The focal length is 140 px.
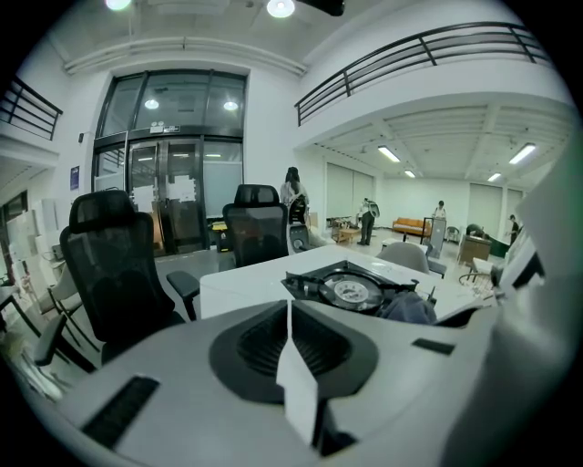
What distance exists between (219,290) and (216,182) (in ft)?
9.648

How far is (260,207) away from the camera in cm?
103.3

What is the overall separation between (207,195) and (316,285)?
3.087m

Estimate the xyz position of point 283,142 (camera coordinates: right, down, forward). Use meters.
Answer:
(-0.139, -2.143, 2.891)

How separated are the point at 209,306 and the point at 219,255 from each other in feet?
8.287

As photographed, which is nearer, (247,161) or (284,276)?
(284,276)

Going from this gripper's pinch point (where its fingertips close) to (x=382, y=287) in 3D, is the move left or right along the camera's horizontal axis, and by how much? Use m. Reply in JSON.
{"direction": "right", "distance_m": 0.179}

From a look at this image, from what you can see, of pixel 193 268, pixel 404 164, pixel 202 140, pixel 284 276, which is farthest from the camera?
pixel 404 164

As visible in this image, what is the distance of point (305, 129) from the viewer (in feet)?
8.279

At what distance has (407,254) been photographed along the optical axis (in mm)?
682

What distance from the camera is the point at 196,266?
206.7 centimetres

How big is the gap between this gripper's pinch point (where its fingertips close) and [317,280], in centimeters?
17.2

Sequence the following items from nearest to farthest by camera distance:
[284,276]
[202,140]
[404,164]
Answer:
1. [284,276]
2. [202,140]
3. [404,164]

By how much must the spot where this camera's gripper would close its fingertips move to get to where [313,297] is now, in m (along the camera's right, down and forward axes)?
(0.037, 0.067, 0.131)

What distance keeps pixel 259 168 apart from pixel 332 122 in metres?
1.697

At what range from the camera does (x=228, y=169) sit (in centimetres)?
272.2

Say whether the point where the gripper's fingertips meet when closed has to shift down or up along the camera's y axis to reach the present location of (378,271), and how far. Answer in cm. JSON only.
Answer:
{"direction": "down", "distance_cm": 4.3}

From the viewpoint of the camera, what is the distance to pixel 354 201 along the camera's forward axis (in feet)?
15.648

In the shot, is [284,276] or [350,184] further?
[350,184]

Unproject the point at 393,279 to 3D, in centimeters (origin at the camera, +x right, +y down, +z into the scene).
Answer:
(24.5, 10.9, 27.2)

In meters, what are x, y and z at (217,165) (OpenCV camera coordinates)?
(-1.555, -1.467, 2.581)

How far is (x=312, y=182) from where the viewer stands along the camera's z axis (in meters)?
3.552

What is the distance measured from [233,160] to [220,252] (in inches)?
79.57

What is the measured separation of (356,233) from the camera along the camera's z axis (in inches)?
167.42

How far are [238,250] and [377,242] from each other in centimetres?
425.1

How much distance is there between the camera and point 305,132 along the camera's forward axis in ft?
8.338

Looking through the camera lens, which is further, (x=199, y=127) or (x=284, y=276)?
(x=199, y=127)
